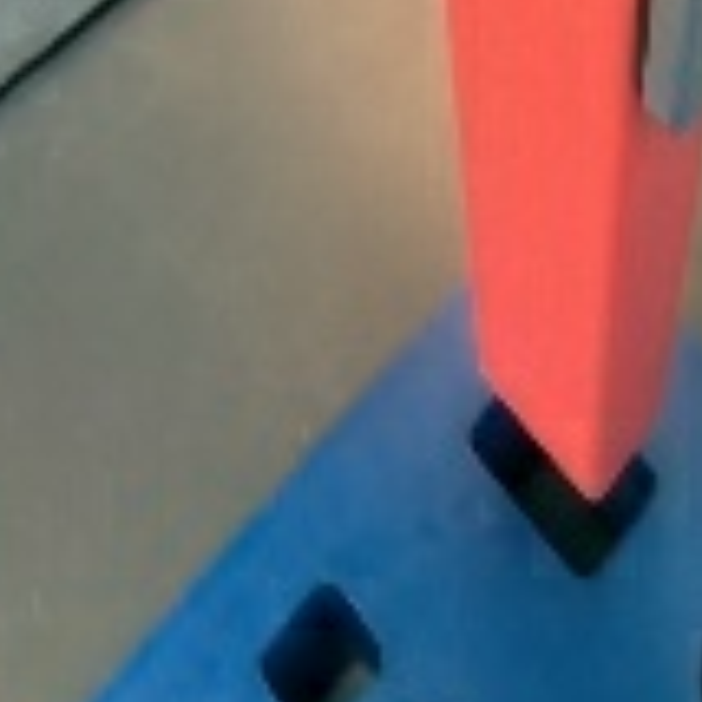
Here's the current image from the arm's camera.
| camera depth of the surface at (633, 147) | 0.139 m. |
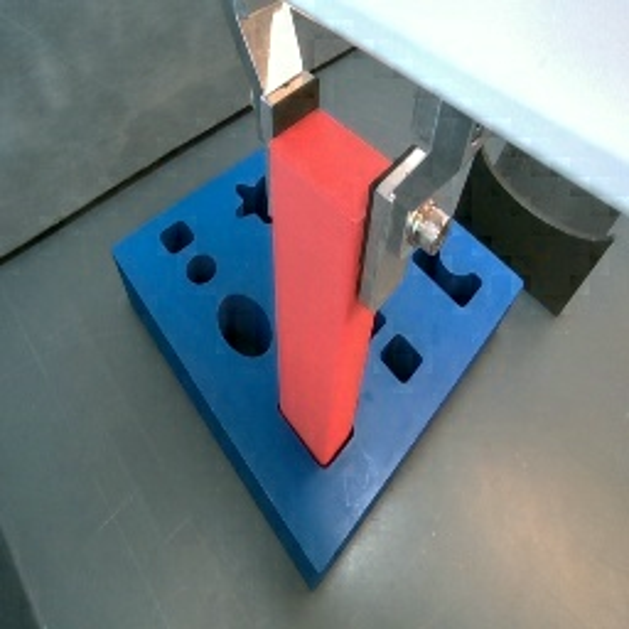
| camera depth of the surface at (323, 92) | 0.494 m. |
